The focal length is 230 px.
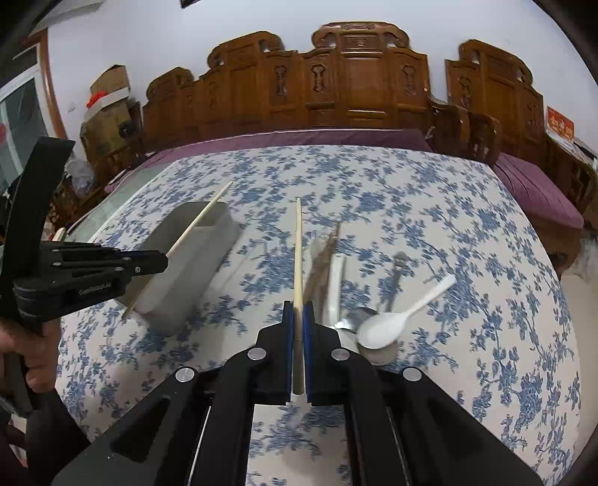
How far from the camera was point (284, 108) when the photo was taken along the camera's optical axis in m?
1.12

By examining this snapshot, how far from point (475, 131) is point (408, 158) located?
1.402 feet

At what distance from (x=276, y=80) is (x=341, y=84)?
1.238 ft

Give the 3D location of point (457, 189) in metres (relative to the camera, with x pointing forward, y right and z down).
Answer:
(0.381, 0.330, -0.130)

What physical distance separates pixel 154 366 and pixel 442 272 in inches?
14.79

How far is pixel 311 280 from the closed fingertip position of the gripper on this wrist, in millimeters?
141

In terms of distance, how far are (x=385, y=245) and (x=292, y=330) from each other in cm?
24.2

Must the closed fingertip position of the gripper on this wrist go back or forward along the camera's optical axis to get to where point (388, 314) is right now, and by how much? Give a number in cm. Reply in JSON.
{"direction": "forward", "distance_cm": 8.7}

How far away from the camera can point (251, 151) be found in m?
0.65

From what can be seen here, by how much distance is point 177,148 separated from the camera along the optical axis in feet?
4.51

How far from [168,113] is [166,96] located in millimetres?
150

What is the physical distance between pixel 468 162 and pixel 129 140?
2.13 m

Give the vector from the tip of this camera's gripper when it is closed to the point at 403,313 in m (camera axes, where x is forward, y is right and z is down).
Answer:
(0.092, 0.112, 0.028)

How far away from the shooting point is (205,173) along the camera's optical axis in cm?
58.7

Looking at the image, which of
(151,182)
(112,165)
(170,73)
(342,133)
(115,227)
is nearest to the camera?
(115,227)

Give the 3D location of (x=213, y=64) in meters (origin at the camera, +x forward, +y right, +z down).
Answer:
(1.052, -0.550, -1.219)

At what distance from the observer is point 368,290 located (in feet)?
0.84

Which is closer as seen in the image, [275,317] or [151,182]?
[275,317]

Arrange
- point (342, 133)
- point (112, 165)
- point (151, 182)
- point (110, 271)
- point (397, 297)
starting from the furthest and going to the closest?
1. point (112, 165)
2. point (342, 133)
3. point (151, 182)
4. point (397, 297)
5. point (110, 271)

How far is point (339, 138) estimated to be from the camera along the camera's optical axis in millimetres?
942

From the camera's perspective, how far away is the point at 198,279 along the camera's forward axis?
0.28 metres

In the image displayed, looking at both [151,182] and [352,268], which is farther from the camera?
[151,182]

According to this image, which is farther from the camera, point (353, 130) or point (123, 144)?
point (123, 144)

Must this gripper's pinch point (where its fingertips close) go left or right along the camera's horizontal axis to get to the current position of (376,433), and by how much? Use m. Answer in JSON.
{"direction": "right", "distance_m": 0.019}

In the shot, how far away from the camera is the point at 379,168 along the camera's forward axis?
467 mm

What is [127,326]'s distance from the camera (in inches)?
10.06

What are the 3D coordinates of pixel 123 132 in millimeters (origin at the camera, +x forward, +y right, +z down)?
(1213, -1350, -929)
